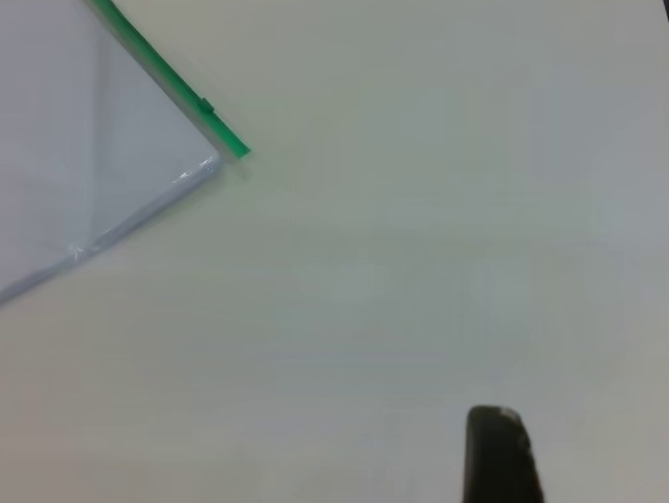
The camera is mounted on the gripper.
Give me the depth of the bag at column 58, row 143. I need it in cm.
57.0 centimeters
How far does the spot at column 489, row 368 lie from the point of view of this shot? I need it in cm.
49.7 centimeters
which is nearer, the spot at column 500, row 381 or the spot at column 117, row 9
The spot at column 500, row 381
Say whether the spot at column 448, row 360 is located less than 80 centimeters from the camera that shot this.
Yes
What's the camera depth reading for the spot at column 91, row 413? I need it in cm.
47.5 centimeters
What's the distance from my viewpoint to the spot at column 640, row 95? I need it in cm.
61.4 centimeters
